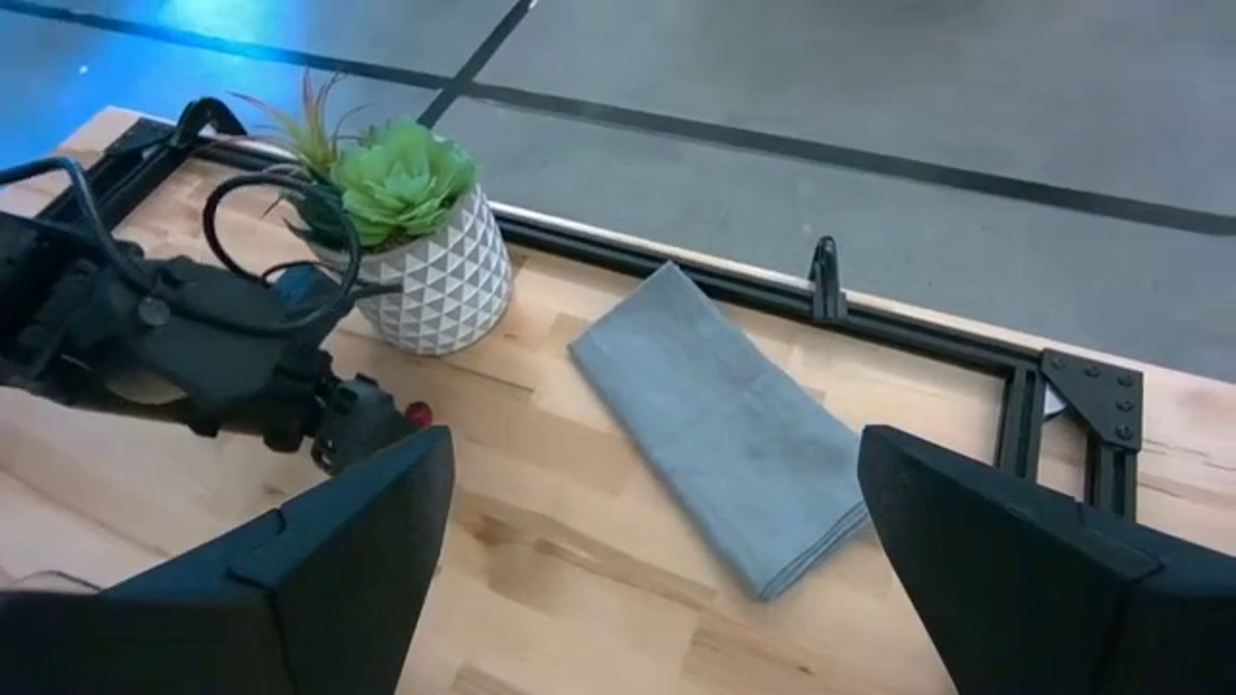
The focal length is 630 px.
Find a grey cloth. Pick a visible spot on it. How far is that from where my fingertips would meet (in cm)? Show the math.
Where the fingertips would meet: pixel (677, 453), depth ≈ 10.9 cm
Grey cloth: pixel (748, 450), depth ≈ 44.4 cm
Ahead = object depth - fingertip depth = 44.4 - 10.9 = 33.5 cm
Right of the fingertips ≈ 8.2 cm
Down from the fingertips ≈ 5.5 cm
Total distance = √(ahead² + right² + down²) = √(33.5² + 8.2² + 5.5²) = 34.9 cm
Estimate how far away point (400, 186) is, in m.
0.419
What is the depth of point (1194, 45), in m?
1.861
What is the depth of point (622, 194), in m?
1.778
